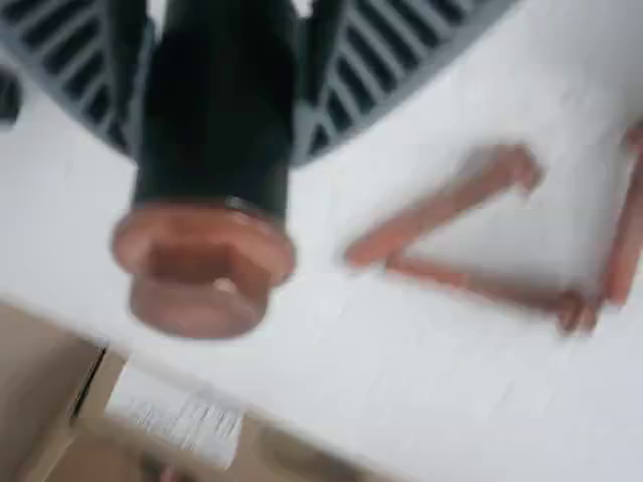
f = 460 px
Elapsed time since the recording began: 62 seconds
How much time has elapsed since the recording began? 62 seconds
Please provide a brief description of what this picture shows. A slightly blurred view shows a black cylindrical part with a reddish-orange flanged hexagonal end between ribbed grey fingers, above a white surface with similarly coloured bolt-like pieces and cardboard at the lower left.
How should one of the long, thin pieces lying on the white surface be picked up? Grip it across the middle of its shaft.
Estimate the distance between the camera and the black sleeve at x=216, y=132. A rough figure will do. approximately 97 mm
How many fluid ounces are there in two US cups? 16 fluid ounces
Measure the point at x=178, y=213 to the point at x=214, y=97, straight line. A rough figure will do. approximately 29 mm
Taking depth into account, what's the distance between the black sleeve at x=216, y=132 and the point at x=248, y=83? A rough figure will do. approximately 15 mm
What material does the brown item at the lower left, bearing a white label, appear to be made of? Cardboard
